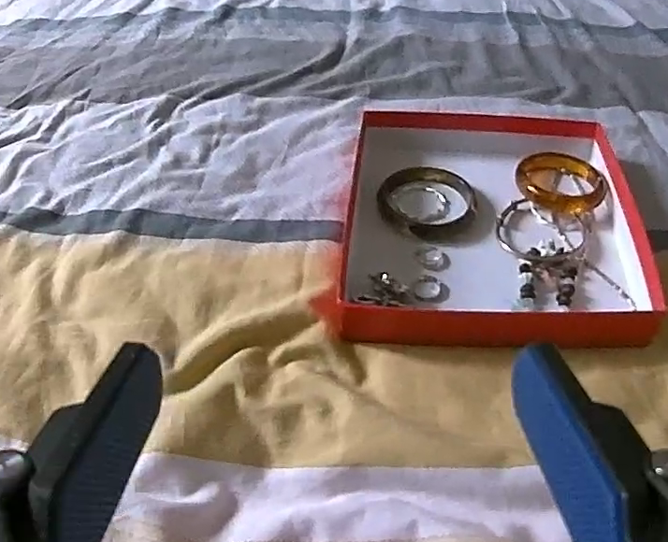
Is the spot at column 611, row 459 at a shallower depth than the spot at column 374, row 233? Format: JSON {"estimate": true}
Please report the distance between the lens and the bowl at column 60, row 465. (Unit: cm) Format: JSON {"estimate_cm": null}
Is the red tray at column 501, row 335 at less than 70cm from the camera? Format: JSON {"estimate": true}
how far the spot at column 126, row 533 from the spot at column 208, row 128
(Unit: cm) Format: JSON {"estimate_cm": 37.0}
